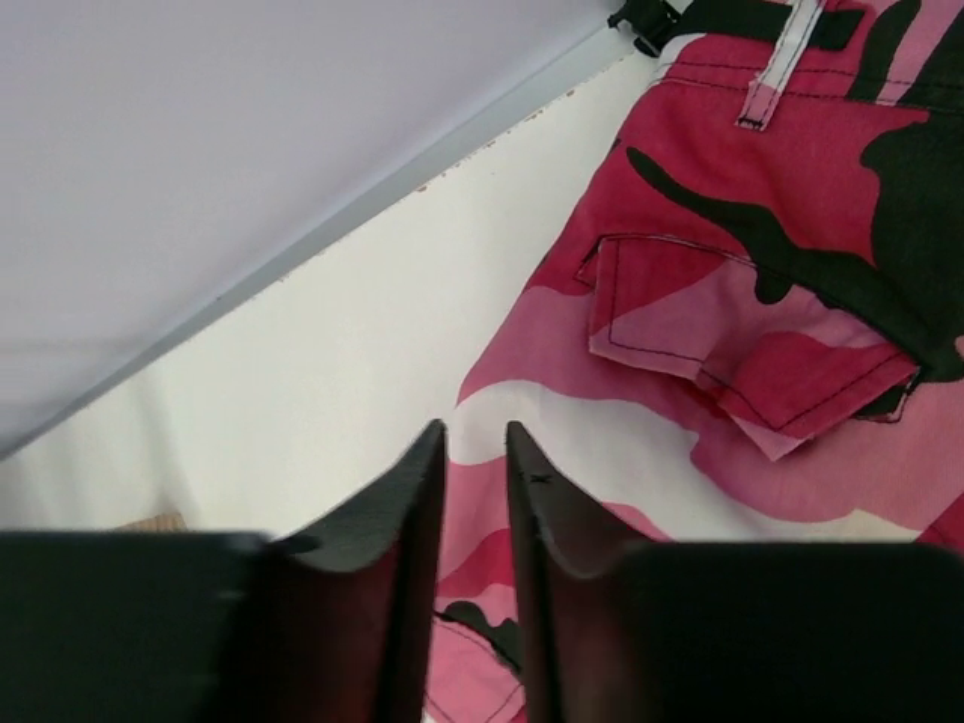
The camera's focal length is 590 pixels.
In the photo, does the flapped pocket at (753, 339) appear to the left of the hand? No.
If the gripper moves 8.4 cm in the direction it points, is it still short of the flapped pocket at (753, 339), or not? No.
